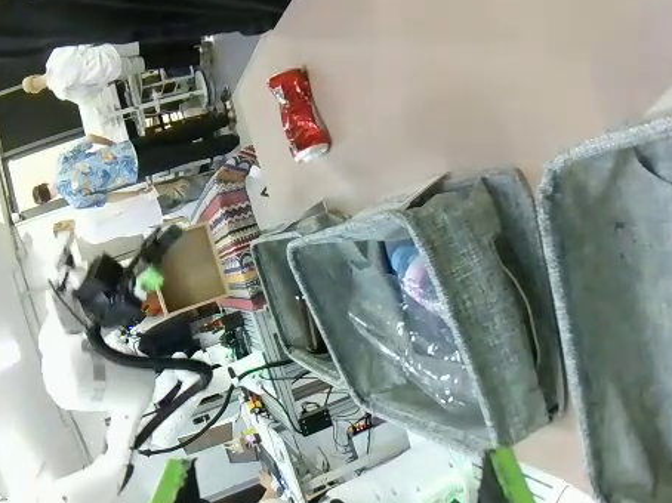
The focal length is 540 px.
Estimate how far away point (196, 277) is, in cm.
257.1
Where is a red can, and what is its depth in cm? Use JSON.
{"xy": [298, 114], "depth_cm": 67.6}
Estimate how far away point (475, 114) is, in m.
0.411
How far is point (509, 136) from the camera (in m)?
0.383
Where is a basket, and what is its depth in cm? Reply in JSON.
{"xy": [626, 258], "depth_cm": 29.5}
